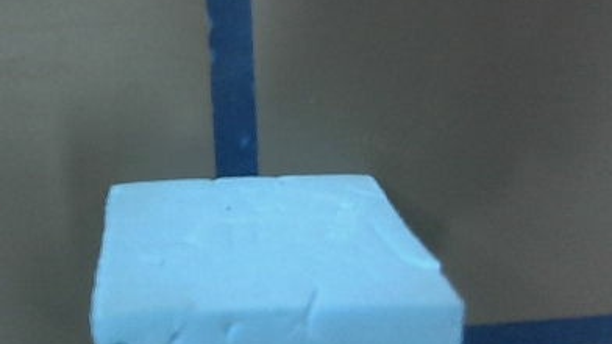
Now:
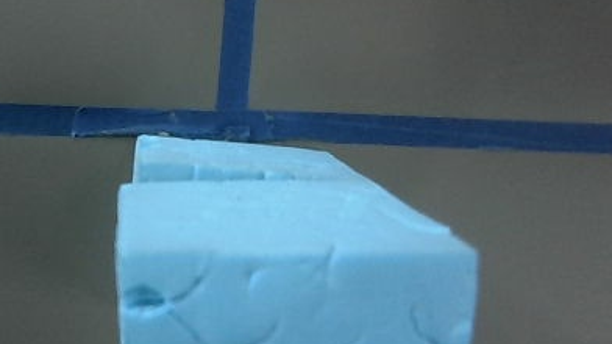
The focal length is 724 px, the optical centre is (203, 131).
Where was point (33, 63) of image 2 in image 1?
out of view
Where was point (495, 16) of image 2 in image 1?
out of view
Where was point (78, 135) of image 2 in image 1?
out of view
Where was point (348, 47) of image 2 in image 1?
out of view
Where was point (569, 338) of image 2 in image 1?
out of view
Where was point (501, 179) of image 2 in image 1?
out of view
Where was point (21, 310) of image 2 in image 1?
out of view
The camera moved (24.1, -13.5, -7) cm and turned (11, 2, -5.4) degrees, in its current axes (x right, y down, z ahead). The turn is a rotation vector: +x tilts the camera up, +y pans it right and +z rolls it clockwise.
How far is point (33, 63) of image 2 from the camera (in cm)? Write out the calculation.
In image 1: out of view, so can't triangulate
Depth ≈ 22.8 cm
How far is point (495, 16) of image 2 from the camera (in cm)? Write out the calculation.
In image 1: out of view, so can't triangulate
Depth ≈ 23.5 cm
